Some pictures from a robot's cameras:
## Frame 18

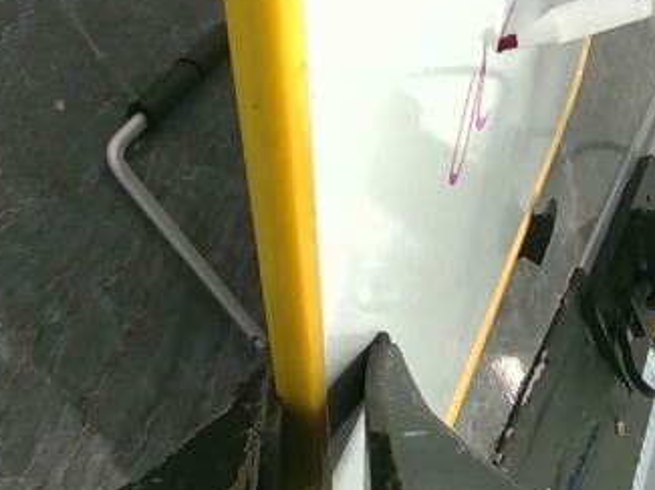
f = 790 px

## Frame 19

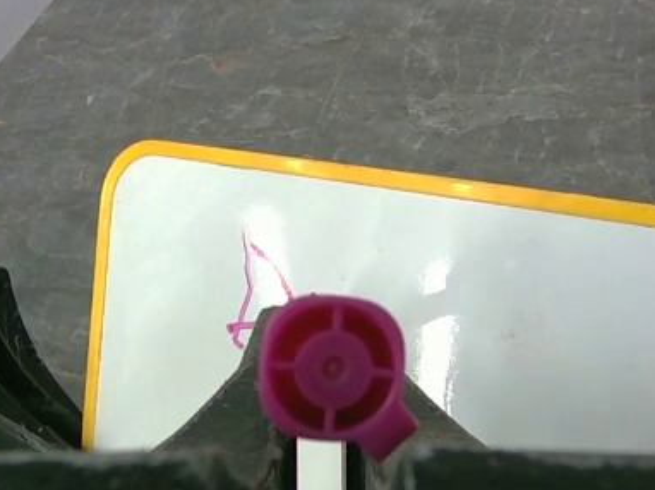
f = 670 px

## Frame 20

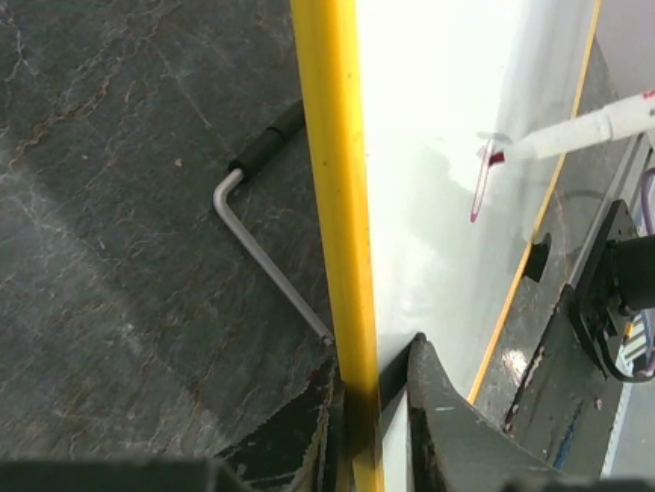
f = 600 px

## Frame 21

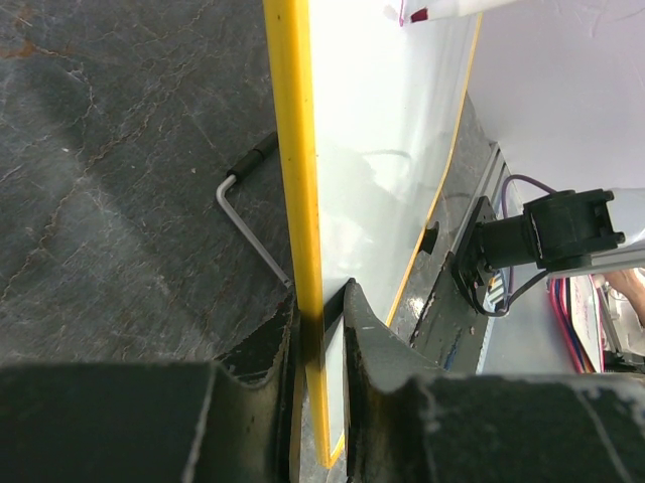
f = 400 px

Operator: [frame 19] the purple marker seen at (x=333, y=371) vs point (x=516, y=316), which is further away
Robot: Point (x=516, y=316)
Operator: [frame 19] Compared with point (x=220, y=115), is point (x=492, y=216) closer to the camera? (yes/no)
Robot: Yes
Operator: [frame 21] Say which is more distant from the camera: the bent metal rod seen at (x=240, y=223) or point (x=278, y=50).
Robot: The bent metal rod seen at (x=240, y=223)
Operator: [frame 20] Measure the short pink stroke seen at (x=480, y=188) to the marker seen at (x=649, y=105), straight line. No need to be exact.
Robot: 0.05 meters
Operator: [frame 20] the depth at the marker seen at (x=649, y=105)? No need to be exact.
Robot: 0.15 meters
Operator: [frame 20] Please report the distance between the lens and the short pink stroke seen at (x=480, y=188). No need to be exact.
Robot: 0.17 meters
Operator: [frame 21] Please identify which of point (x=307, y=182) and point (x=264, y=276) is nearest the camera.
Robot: Point (x=307, y=182)
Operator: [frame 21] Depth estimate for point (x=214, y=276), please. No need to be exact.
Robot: 0.22 meters
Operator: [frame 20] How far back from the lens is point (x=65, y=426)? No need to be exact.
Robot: 0.17 meters
